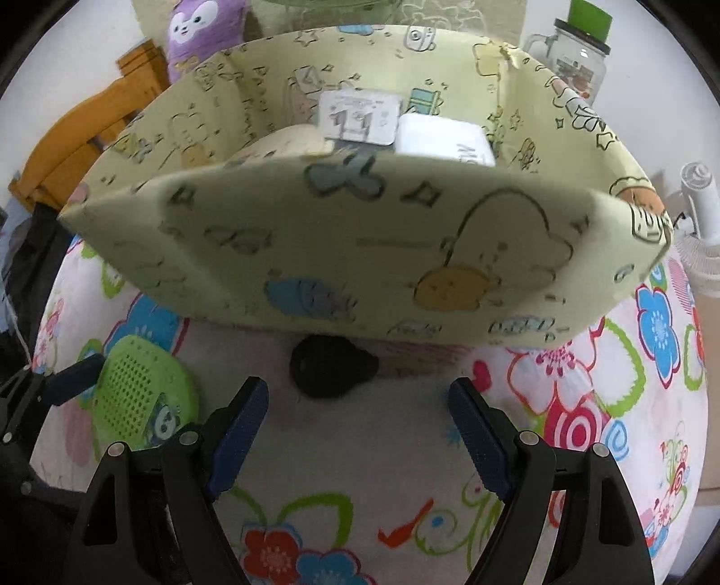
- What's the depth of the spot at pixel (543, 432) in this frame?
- About 101 millimetres
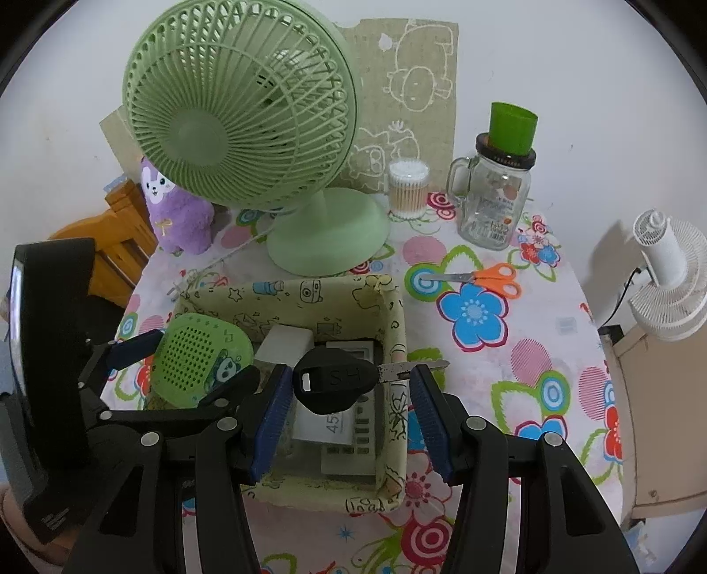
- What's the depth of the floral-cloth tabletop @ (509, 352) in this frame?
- About 244 millimetres
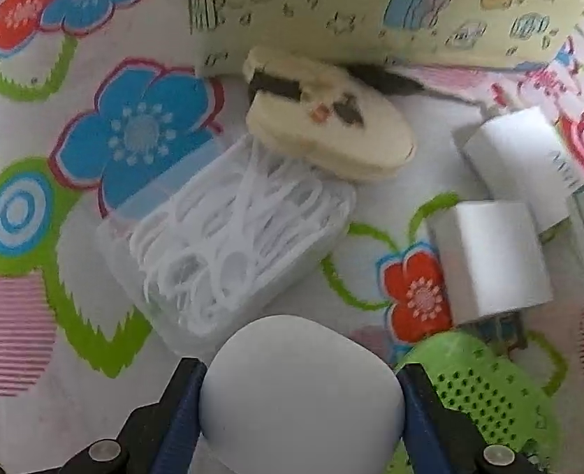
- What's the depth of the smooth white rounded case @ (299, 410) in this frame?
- About 98 millimetres
